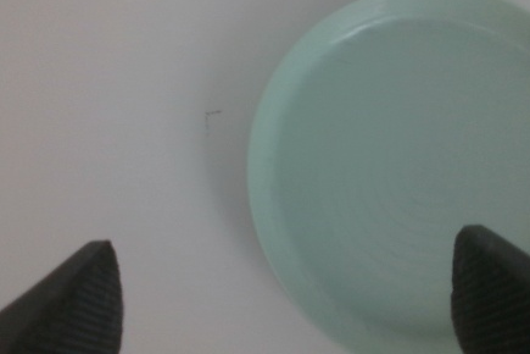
distance camera to the green bowl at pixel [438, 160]: 295 millimetres.
L/R of the green bowl w.r.t. gripper: Right.
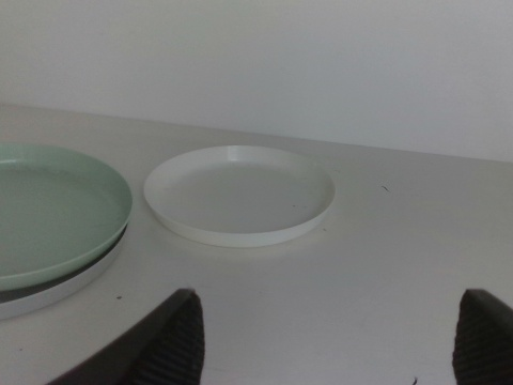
distance camera to the white bowl at pixel [238, 195]: 495 millimetres.
L/R of the mint bowl at pixel [30, 209] w.r.t. gripper: Left.
